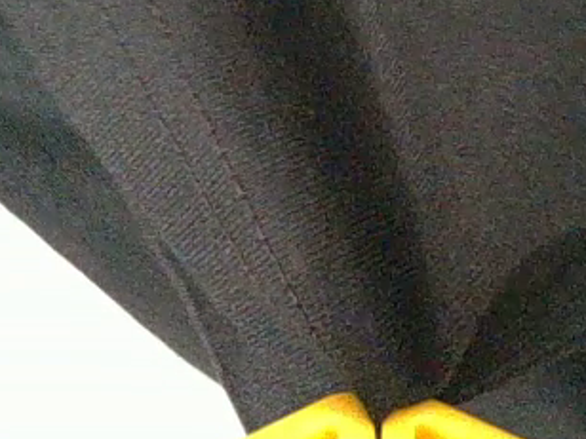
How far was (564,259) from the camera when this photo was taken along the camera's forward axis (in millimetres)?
109

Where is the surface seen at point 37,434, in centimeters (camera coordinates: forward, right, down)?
(19.4, -6.2, 5.2)

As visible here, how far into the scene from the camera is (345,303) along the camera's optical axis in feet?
0.336

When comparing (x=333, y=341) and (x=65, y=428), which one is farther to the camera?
(x=65, y=428)

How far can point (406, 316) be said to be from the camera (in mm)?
108

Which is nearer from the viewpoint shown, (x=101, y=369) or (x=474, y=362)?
(x=474, y=362)

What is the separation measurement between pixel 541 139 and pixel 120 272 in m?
0.084

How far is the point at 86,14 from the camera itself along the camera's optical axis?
4.28 inches

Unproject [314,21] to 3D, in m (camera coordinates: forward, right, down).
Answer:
(0.117, 0.004, -0.031)

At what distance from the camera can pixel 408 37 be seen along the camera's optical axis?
11.3 centimetres

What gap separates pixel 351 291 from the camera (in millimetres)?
103

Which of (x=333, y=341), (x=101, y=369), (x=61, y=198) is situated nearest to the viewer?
(x=333, y=341)

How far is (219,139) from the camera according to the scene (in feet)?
0.342

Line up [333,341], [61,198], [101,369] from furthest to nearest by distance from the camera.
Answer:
[101,369] > [61,198] > [333,341]

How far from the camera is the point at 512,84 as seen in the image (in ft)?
0.351

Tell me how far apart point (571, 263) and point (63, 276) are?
114mm

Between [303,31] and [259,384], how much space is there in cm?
5.4

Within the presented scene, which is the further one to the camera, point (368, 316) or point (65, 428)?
point (65, 428)

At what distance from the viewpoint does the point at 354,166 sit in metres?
0.112

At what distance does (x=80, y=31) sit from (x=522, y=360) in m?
0.081

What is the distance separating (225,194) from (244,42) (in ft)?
0.077

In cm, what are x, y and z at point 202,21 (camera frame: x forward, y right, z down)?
(10.8, -1.3, -2.9)
